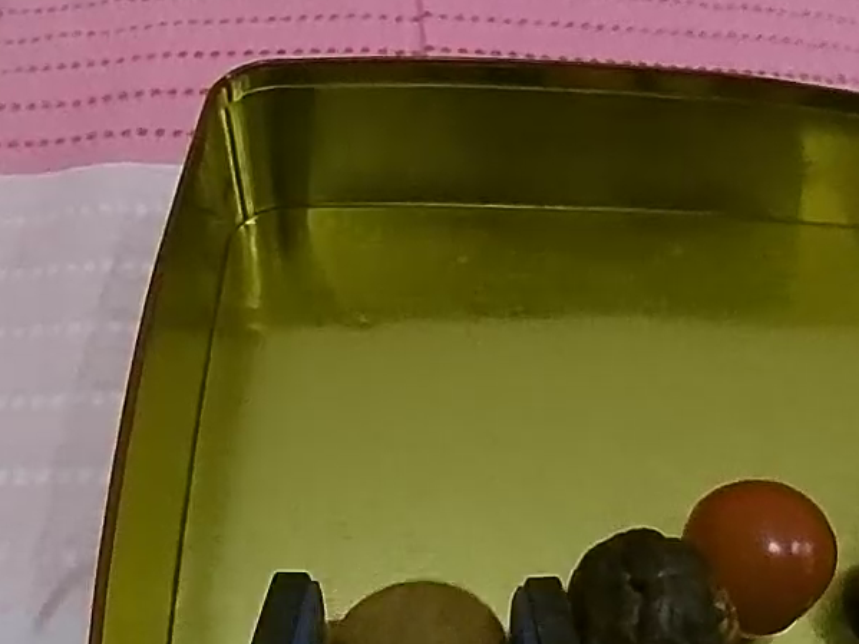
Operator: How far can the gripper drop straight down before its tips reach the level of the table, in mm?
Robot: The tips are 39 mm up.
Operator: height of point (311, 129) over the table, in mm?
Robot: It's 29 mm up.
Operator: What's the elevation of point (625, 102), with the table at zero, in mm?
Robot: It's 37 mm up.
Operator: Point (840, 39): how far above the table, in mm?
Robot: It's 0 mm up.
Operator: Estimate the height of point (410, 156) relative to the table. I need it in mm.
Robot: Its height is 19 mm.
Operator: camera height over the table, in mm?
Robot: It's 167 mm up.
